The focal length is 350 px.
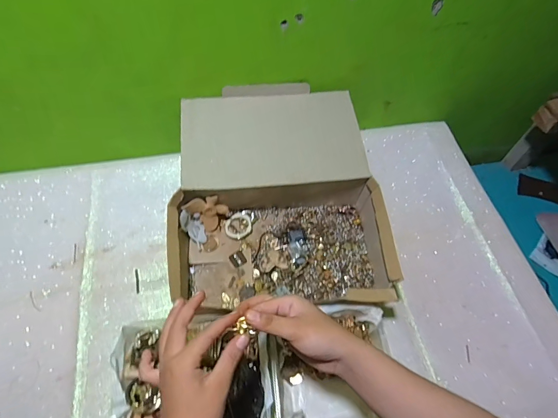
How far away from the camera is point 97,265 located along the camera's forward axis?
0.610m

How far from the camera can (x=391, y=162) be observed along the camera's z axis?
29.28 inches

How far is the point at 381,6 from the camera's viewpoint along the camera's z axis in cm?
58.5

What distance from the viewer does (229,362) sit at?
0.337 m

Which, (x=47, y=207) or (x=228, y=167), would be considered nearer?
(x=228, y=167)

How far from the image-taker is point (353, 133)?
621 millimetres

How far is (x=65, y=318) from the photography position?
559mm

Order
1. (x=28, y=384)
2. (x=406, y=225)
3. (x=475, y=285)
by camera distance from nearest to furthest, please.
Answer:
(x=28, y=384), (x=475, y=285), (x=406, y=225)

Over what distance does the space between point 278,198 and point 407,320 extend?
0.301 m

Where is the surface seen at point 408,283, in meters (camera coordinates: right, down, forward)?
(0.223, 0.129, 0.607)

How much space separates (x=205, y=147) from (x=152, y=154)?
6.31 inches

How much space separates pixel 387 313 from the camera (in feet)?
1.924

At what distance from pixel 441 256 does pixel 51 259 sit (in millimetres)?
689

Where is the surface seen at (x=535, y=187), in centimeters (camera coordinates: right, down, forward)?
(63.6, -5.3, 87.5)

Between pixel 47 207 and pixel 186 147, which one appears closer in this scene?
pixel 186 147

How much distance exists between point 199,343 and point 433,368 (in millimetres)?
395

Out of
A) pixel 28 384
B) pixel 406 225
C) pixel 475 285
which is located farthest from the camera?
pixel 406 225

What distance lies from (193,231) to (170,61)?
288 millimetres

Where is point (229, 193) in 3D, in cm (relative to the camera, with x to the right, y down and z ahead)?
(-8.5, -2.6, 60.4)

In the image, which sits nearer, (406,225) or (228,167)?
(228,167)

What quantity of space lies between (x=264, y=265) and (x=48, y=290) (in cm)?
36.1

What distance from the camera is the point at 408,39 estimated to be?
0.618 meters

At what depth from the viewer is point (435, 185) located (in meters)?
0.712
